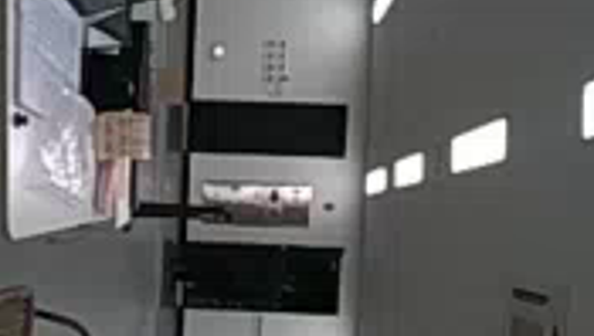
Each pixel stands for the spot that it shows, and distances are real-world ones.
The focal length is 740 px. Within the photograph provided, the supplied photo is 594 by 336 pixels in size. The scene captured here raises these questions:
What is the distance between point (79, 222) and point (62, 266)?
10.115ft

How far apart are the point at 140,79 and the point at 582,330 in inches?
113.98

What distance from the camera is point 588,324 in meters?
3.662

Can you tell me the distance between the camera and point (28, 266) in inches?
147.32

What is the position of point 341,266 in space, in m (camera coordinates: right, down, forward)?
(0.522, 1.243, 9.303)

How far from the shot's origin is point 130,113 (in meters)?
1.676

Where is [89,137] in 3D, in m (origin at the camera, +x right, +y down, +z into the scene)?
(-0.451, -0.067, 1.571)

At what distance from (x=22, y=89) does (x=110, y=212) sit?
0.703 metres

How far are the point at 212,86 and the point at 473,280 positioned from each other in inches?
179.86

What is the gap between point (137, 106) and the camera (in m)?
1.684

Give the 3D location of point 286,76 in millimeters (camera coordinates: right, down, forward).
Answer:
(-160, -1089, 9070)

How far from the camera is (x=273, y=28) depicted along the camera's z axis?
29.588 ft

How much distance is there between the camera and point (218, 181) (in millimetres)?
9042

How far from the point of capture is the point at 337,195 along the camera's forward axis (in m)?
9.235

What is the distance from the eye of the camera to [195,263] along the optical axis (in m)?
9.068

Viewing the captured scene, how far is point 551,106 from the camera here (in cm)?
435.1
